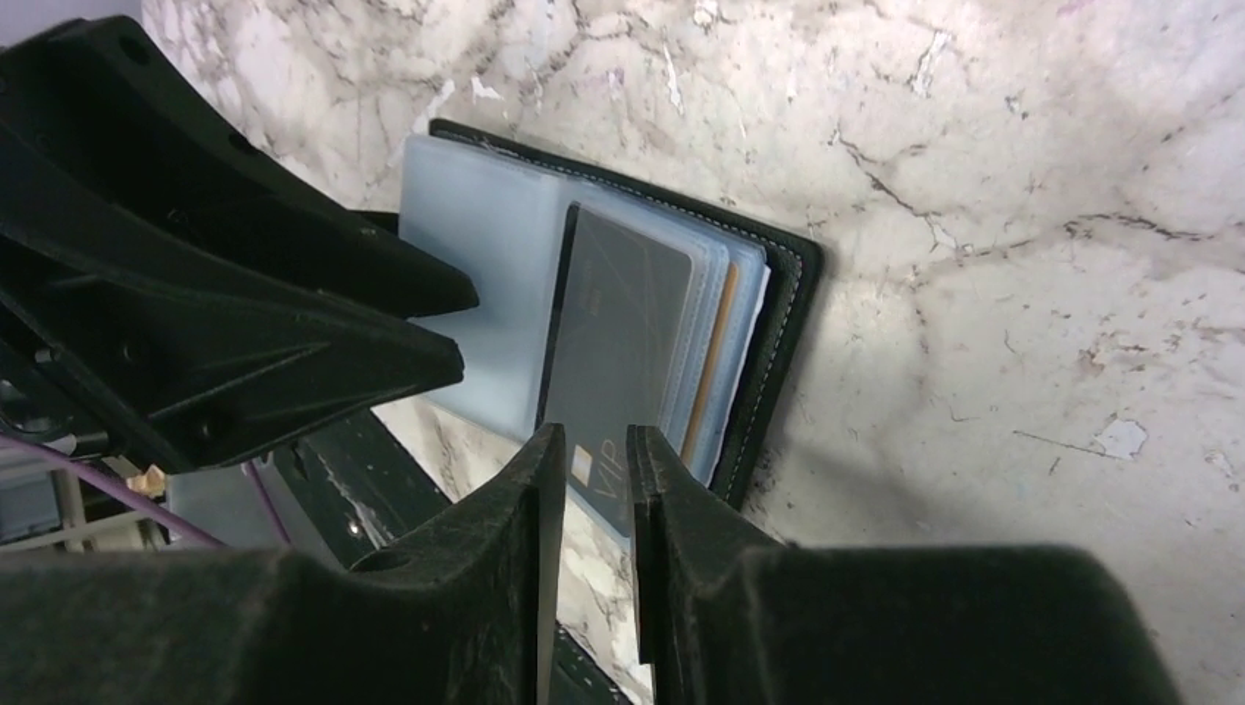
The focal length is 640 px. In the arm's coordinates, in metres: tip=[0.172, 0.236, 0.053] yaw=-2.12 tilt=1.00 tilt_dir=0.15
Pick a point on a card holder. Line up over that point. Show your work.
Card holder: pixel (793, 253)
Going straight down, the gripper lands at: (671, 413)
Gap right in the image ≈ 0.028 m
Gap up in the image ≈ 0.042 m
Image right, in the arm's axes = (cos(yaw), sin(yaw)) = (cos(-2.12), sin(-2.12)) = (-0.522, -0.853)
Image up, in the arm's axes = (-sin(yaw), cos(yaw)) = (0.853, -0.522)
Move = gap right × image right + gap up × image up = 0.028 × (-0.522, -0.853) + 0.042 × (0.853, -0.522) = (0.021, -0.046) m
Target = tip + move = (0.172, 0.236) + (0.021, -0.046) = (0.193, 0.190) m
Distance to move = √(0.021² + (-0.046)²) = 0.051 m
Already lined up (within 0.02 m)? 0.051 ≥ 0.02, so no
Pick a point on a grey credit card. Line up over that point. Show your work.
Grey credit card: pixel (615, 329)
Going straight down, the gripper lands at: (671, 413)
Gap right in the image ≈ -0.021 m
Gap up in the image ≈ 0.021 m
Image right, in the arm's axes = (cos(yaw), sin(yaw)) = (cos(-2.12), sin(-2.12)) = (-0.522, -0.853)
Image up, in the arm's axes = (-sin(yaw), cos(yaw)) = (0.853, -0.522)
Move = gap right × image right + gap up × image up = -0.021 × (-0.522, -0.853) + 0.021 × (0.853, -0.522) = (0.029, 0.007) m
Target = tip + move = (0.172, 0.236) + (0.029, 0.007) = (0.201, 0.243) m
Distance to move = √(0.029² + 0.007²) = 0.030 m
Already lined up (within 0.02 m)? 0.030 ≥ 0.02, so no
